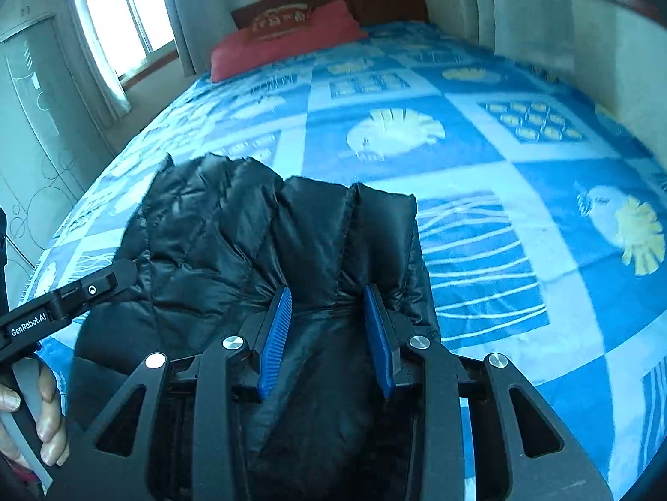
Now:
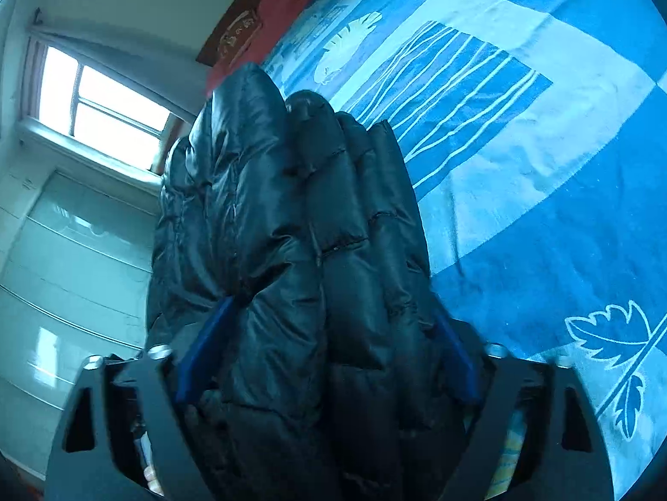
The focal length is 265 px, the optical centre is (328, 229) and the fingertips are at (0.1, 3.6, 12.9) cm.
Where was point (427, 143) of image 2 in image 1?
[450, 311]
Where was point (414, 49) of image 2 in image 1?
[471, 212]
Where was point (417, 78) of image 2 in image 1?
[462, 244]
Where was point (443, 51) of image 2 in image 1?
[493, 236]
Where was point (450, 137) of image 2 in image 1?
[468, 320]
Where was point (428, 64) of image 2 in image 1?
[476, 237]
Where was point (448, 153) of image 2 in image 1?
[462, 332]
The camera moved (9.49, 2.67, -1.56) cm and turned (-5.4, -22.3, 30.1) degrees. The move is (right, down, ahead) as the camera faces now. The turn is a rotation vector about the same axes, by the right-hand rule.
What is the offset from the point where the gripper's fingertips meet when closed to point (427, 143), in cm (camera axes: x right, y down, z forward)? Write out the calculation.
Same point in image 1: (450, 311)
Lens distortion: too large to triangulate
Depth: about 13.0 cm
Right of the camera: about 5.3 cm
Down from the camera: about -4.7 cm
Offset = (right, down, depth) - fingertips = (5.3, -4.7, 13.0) - (0.1, 3.6, 12.9) = (5.2, -8.3, 0.1) cm
Between the fingers? no
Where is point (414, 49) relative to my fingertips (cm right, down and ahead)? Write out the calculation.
Same point in image 1: (471, 212)
Lens distortion: large, but it has little effect on this depth
With the camera's turn undone = (471, 212) rotated by (5.4, 22.3, -30.1) degrees = (600, 46)
Shift in x = 600 - 414 = 186 px
Pixels from centre = 600 - 328 = 272 px
Depth = (focal length * move right - pixels from centre * move ahead) / shift = (265 * 9.49 - 272 * (-1.56)) / 186 = (2514.85 - (-424.32)) / 186 = 2939.17 / 186 = 15.8 cm
Right of the camera: about 6.5 cm
Down from the camera: about -13.6 cm
Offset = (right, down, depth) - fingertips = (6.5, -13.6, 15.8) - (0.1, 3.6, 12.9) = (6.4, -17.2, 2.9) cm
Between the fingers? no
